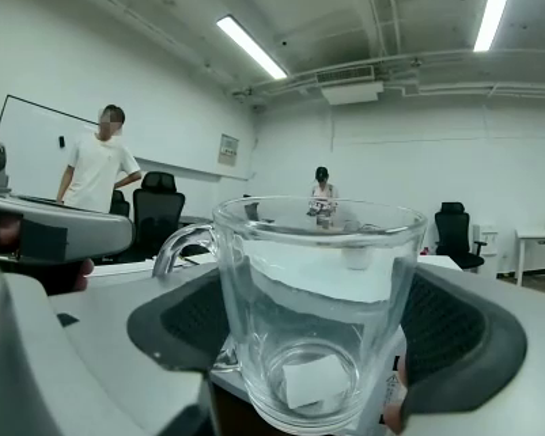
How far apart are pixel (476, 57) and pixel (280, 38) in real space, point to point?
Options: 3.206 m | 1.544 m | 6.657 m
3.206 m
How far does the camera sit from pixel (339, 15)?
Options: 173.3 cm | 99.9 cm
173.3 cm
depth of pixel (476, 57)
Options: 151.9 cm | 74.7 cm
151.9 cm
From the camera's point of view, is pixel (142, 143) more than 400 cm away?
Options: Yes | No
No
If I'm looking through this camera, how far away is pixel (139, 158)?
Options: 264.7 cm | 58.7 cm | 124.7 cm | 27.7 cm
264.7 cm
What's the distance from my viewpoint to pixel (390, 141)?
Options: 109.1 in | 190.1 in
109.1 in
